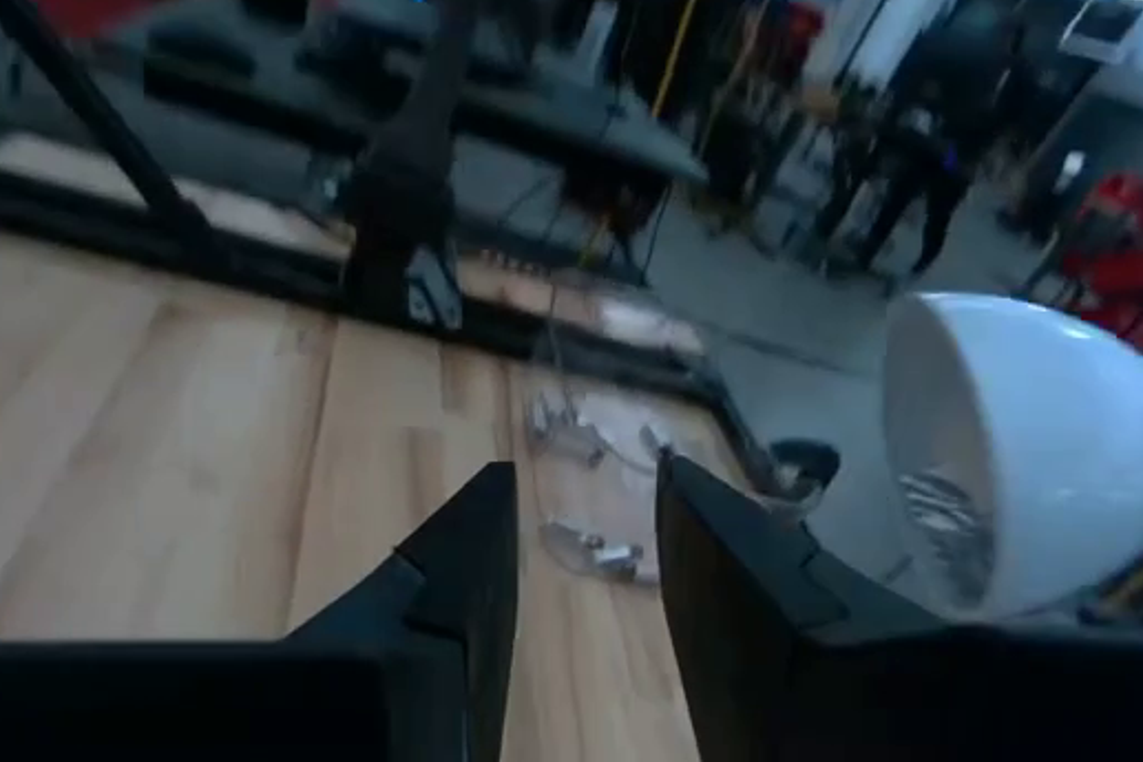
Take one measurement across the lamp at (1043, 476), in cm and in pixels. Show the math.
Physical span: about 10.5 cm
Endpoints: (1043, 308), (1043, 606)
Apparent span = 606 - 308 = 298 px
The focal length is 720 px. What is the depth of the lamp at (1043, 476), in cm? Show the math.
Distance from the camera = focal length * physical span / apparent span = 720 * 10.5 / 298 = 25.4 cm
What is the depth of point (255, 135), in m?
0.877
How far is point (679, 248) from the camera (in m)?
3.779
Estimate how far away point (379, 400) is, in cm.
56.1
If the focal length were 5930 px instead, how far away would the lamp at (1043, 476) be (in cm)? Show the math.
Distance from the camera = focal length * physical span / apparent span = 5930 * 10.5 / 298 = 208.9 cm
